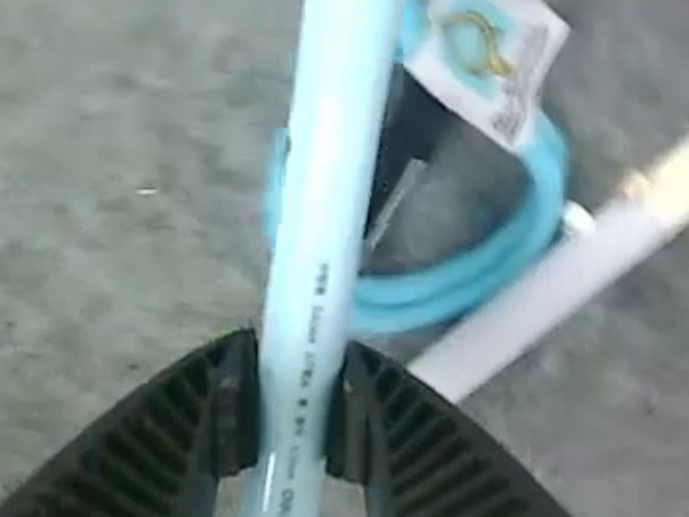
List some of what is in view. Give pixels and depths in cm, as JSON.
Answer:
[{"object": "light blue pen", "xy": [344, 124], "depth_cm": 11.6}]

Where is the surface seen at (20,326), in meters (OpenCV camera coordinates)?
(-0.066, 0.014, 0.185)

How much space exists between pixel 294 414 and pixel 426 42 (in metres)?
0.074

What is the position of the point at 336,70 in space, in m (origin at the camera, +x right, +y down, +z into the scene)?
(-0.001, -0.024, 0.113)

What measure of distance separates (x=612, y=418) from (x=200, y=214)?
101 millimetres

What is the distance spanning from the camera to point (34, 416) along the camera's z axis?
19.1cm

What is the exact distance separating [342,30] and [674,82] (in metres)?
0.102

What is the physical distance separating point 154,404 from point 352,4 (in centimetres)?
5.5

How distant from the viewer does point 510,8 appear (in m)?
0.163

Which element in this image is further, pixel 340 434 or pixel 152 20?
pixel 152 20

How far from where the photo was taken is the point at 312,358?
0.418 feet

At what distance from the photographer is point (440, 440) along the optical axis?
11.1 cm

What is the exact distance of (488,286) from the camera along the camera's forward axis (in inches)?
7.47

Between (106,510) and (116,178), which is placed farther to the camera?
(116,178)

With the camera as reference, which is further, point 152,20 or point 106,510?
point 152,20

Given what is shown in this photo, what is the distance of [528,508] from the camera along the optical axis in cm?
9.8

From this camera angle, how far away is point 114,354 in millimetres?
189

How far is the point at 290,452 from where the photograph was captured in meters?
0.132
